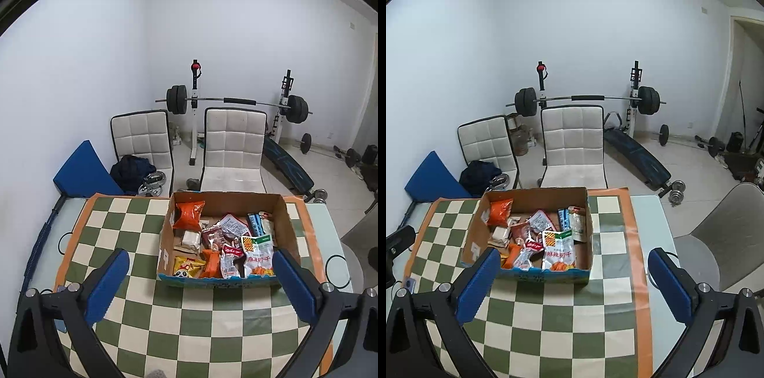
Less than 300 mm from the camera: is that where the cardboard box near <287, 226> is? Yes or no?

no

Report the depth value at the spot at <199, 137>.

2180 mm

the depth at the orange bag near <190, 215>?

493 mm

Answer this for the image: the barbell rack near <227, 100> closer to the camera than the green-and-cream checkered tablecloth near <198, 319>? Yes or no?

no

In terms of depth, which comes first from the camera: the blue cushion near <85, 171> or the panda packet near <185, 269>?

the panda packet

